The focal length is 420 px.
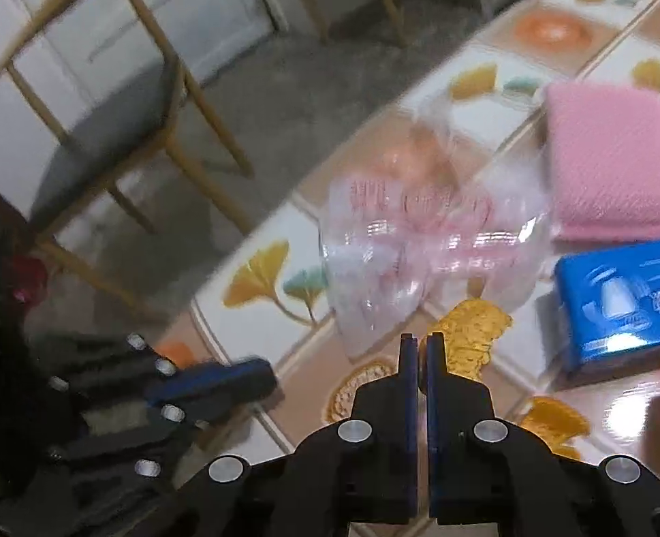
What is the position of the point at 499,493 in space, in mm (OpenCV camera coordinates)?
(28, 42, 64)

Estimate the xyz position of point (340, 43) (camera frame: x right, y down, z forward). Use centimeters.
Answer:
(0.4, -79.5, 134.5)

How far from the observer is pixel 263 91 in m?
1.368

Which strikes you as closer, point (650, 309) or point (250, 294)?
point (650, 309)

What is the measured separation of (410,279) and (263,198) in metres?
0.933

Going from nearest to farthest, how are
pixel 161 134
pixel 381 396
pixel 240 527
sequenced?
pixel 240 527 < pixel 381 396 < pixel 161 134

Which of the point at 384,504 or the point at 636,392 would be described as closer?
the point at 384,504

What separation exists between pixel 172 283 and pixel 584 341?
3.542 ft

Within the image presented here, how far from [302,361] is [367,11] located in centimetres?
160.1

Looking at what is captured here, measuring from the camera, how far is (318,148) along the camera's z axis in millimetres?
1085

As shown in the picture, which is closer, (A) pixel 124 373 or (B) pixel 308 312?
(A) pixel 124 373

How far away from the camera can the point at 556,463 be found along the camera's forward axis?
0.208 ft

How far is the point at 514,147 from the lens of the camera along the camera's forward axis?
8.96 inches

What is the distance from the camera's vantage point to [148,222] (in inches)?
47.71

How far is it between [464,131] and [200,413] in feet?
0.720

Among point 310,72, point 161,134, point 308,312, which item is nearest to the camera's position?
point 308,312

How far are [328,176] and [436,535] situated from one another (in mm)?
217

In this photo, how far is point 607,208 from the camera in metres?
0.161

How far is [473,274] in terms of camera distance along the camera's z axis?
186 mm

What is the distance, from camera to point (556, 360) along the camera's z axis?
16.3 cm

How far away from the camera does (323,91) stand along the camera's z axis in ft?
4.015

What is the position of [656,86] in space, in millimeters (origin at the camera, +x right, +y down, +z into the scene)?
(225, -131, 209)

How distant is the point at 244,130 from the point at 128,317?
0.672 m
